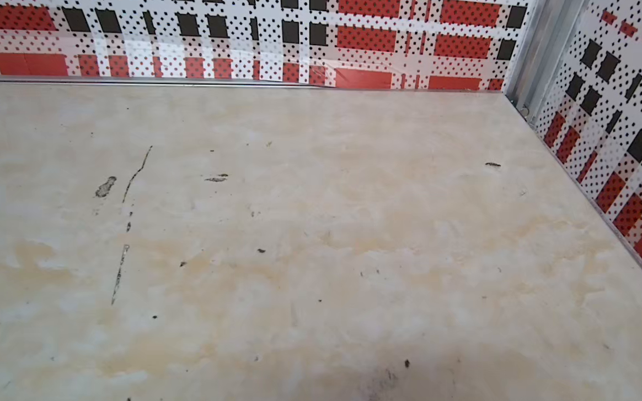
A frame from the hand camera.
How far is the point at 34,292 from where the picture was taken? Give it in mm.
About 226 millimeters
How far does the camera sit from the point at 169,1? Give it in mm.
About 421 millimeters
Determine whether the point at 229,233 or the point at 599,201 is closer to the camera.
The point at 229,233
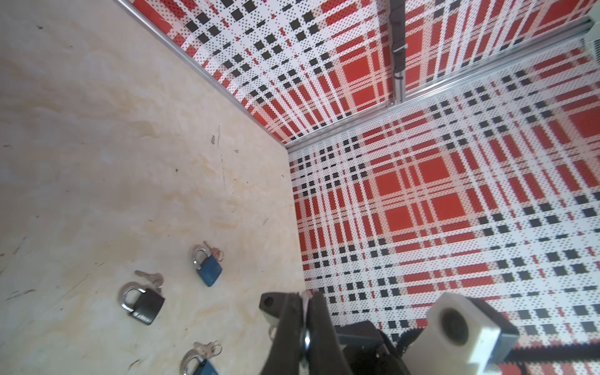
How far is the point at 97,251 from where the picture was taken? Give it in mm.
About 249 millimeters
How far does the camera sit from the point at 240,150? Give it in mm.
About 564 millimeters
Determine whether the point at 534,214 or the point at 148,196 is closer to the camera.
The point at 148,196
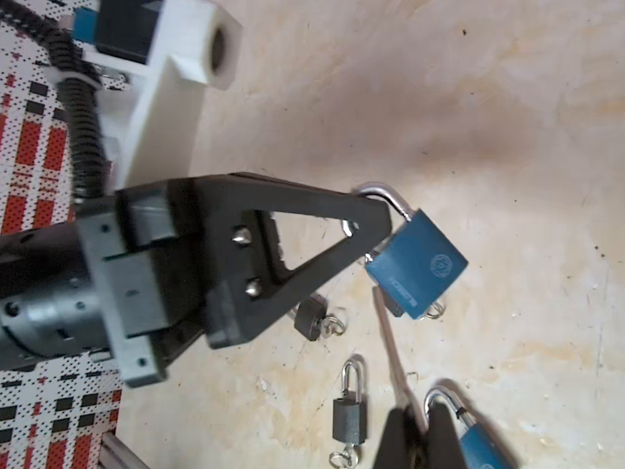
How far is the point at 80,374 from where the picture was taken? Give it in mm.
About 798 millimeters
How far does the camera sit from the point at 595,144? Give it in mm.
About 200 millimeters
Determine whether the point at 41,459 or the point at 38,279 is closer to the camera.
The point at 38,279
